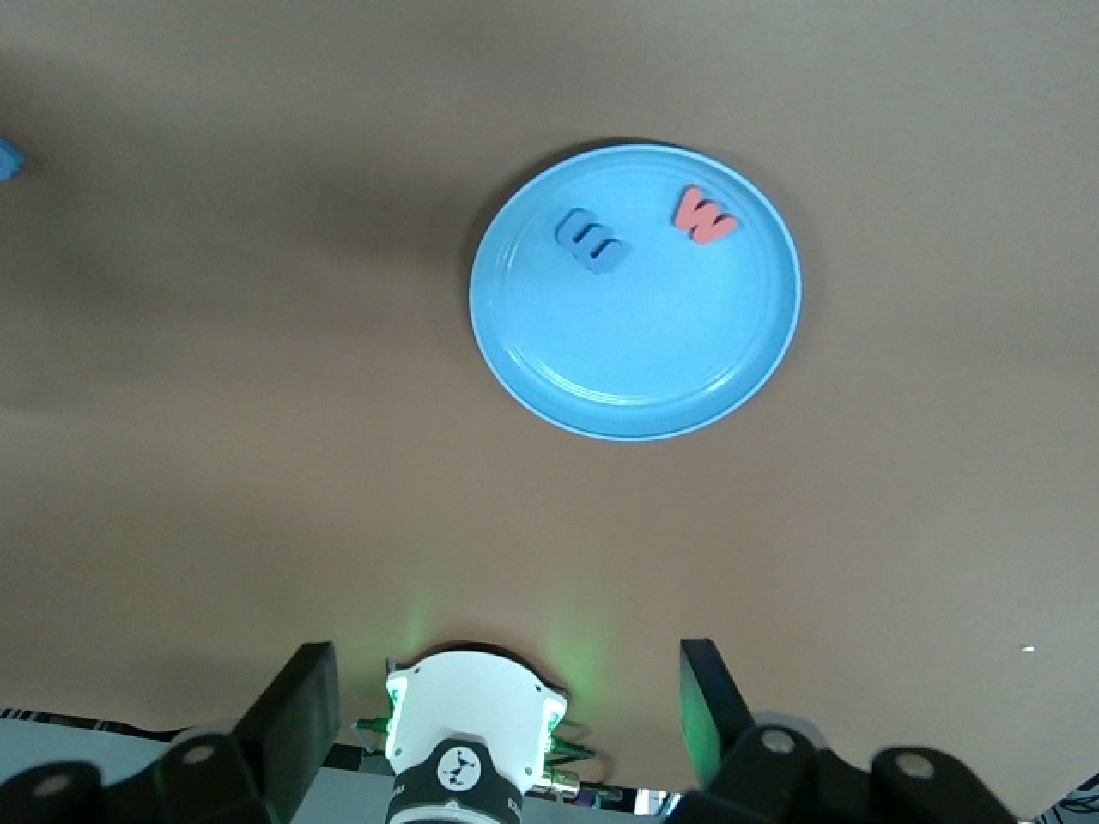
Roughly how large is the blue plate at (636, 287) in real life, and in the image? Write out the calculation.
Actual size ≈ 19.3 cm
Opposite edges: (471, 292), (799, 292)
Apparent size = 799 - 471 = 328 px
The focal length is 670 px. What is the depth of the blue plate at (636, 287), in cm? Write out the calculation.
Distance from the camera = focal length × actual size / apparent size = 670 × 19.3 / 328 = 39.4 cm
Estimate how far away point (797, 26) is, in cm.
32.7
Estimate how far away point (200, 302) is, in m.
0.45
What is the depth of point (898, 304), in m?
0.41
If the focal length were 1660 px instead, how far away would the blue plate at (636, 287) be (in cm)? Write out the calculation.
Distance from the camera = focal length × actual size / apparent size = 1660 × 19.3 / 328 = 97.7 cm
